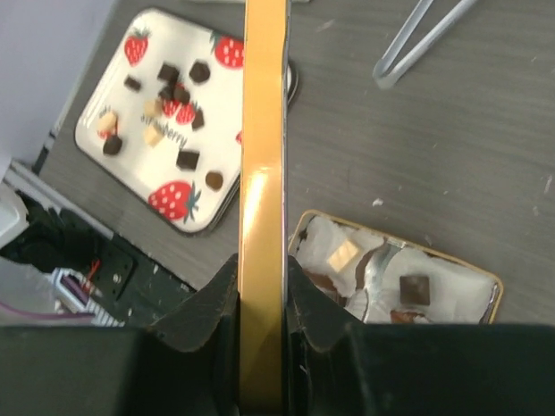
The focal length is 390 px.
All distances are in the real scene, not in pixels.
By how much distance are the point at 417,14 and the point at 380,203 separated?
0.220 meters

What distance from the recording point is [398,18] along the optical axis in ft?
1.480

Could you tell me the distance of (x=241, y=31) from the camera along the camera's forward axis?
0.549 meters

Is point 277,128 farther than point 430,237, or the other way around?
point 430,237

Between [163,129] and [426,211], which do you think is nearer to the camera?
[426,211]

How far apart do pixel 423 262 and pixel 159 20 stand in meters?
0.547

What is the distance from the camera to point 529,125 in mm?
371

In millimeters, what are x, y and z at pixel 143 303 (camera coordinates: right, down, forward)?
(-185, 132, 528)

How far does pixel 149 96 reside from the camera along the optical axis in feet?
1.969

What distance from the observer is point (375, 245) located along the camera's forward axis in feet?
1.316

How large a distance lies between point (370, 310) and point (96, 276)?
40.5 centimetres

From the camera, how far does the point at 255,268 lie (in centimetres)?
9.8

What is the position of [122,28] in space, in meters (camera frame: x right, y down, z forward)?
(-0.271, -0.316, 0.672)

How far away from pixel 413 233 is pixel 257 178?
33.0 centimetres

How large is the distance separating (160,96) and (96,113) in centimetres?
15.8

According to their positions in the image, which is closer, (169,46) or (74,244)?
(74,244)

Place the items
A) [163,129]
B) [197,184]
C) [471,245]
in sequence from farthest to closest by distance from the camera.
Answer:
[163,129] → [197,184] → [471,245]

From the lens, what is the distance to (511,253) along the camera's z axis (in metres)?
0.356

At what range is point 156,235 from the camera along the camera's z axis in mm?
545

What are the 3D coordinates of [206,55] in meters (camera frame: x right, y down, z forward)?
(-0.103, -0.223, 0.564)

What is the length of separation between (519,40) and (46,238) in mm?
576

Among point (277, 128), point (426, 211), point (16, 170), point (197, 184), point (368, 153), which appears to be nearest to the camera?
point (277, 128)

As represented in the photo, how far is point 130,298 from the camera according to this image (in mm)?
537
